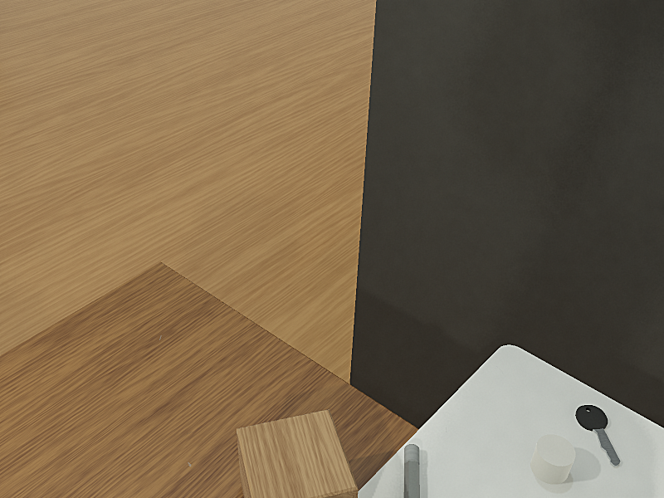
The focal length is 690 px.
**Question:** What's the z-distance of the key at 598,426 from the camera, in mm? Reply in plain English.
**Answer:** Maybe 510 millimetres.

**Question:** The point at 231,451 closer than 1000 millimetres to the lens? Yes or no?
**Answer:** Yes

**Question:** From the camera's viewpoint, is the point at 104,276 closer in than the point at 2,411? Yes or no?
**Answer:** No

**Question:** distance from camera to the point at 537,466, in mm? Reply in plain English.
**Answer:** Its depth is about 473 millimetres.

